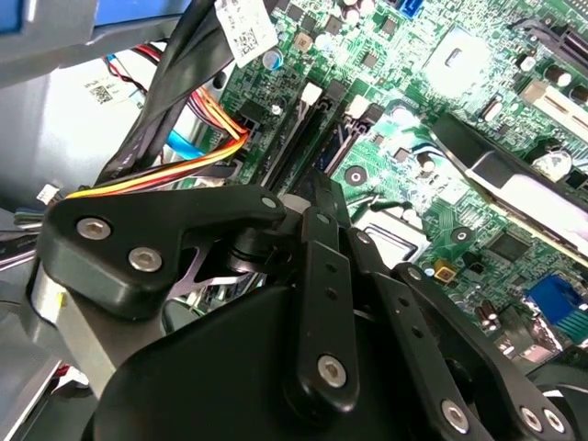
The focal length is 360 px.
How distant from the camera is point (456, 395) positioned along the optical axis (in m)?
0.070

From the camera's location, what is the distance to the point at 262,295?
0.084 meters

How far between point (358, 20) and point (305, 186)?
0.076 meters

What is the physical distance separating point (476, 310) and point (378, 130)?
0.146 m

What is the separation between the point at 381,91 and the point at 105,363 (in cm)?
15.8

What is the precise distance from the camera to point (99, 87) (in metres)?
0.135

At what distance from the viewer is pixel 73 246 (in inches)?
2.64

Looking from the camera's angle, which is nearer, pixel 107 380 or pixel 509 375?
pixel 107 380

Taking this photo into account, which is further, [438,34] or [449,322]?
[438,34]

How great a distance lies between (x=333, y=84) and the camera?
6.06 inches

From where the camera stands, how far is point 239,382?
62mm

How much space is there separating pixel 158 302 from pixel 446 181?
169 mm

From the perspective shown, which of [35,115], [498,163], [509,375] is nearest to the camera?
[509,375]

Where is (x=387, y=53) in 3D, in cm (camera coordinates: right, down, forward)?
(4.3, -7.4, 16.3)

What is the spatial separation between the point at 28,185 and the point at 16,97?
2.21 inches

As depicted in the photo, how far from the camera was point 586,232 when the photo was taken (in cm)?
12.7

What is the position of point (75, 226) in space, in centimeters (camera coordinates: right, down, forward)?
(-4.3, 0.2, 7.2)

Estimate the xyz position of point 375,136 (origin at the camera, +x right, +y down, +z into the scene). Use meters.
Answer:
(0.042, -0.041, 0.184)

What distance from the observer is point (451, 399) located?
0.068m

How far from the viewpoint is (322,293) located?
8.2 centimetres

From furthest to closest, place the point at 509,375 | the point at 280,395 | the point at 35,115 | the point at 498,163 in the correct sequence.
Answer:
the point at 35,115 → the point at 498,163 → the point at 509,375 → the point at 280,395

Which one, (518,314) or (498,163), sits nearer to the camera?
(498,163)

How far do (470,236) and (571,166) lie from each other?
60 mm
